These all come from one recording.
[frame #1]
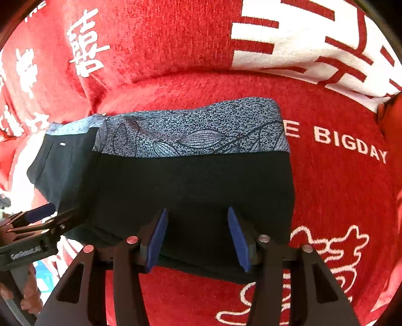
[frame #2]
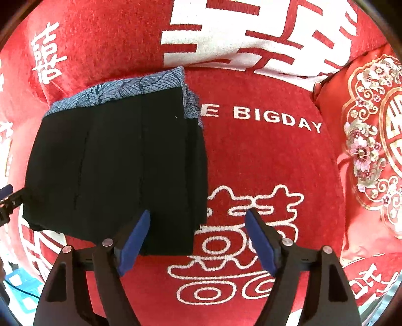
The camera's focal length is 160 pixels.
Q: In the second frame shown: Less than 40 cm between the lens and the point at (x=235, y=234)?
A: Yep.
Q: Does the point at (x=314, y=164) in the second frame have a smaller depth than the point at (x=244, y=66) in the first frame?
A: Nope.
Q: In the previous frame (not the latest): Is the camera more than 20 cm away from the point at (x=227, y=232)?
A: Nope.
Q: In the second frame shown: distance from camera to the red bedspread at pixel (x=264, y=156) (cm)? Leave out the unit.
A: 20.4
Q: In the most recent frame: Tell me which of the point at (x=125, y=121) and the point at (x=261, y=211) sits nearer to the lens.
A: point at (x=125, y=121)
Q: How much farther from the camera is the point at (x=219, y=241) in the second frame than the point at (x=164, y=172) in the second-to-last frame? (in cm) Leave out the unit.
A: 3.1
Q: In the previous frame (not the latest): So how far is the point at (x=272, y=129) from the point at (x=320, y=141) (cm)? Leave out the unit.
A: 9.1
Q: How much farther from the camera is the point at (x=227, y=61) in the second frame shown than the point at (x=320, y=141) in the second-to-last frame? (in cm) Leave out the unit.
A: 7.7
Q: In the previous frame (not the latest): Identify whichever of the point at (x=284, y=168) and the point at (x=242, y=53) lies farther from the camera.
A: point at (x=242, y=53)
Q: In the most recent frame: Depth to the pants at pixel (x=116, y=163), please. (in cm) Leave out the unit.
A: 13.3
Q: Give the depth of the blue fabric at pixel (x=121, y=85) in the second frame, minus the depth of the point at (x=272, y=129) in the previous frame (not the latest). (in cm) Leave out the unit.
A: 2.5
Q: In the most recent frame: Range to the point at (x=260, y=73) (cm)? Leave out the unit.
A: 25.4
